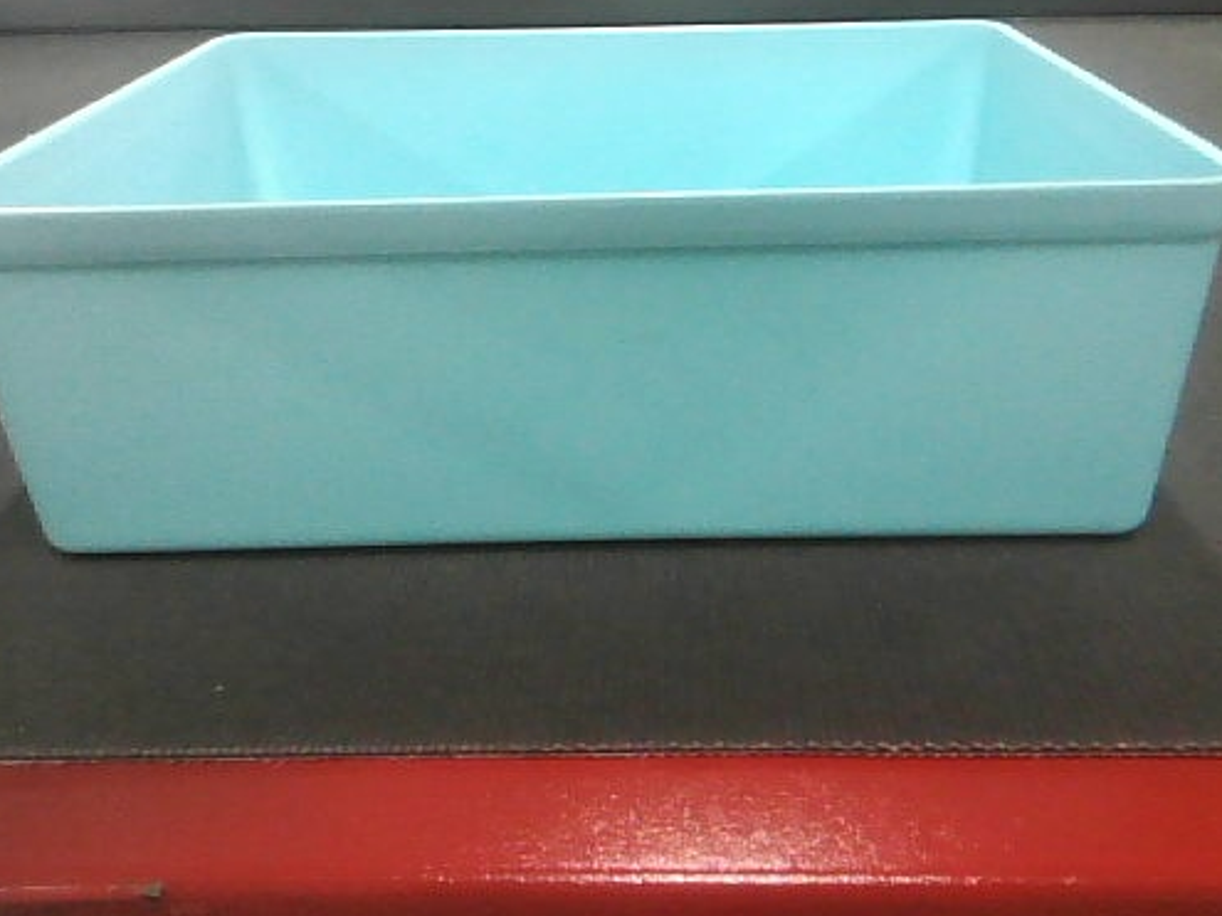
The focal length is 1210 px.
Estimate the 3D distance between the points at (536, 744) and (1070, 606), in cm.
13.8
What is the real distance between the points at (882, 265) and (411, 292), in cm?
11.4
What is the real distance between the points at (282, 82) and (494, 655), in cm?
30.8
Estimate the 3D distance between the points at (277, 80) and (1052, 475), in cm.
35.4
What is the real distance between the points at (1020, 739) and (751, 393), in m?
0.102
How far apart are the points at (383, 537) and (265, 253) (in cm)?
8.4
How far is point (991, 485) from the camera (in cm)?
31.7
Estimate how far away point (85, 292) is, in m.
0.296
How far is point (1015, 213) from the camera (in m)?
0.282
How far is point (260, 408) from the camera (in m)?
0.309
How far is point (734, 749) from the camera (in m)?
0.259
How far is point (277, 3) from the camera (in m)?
1.101
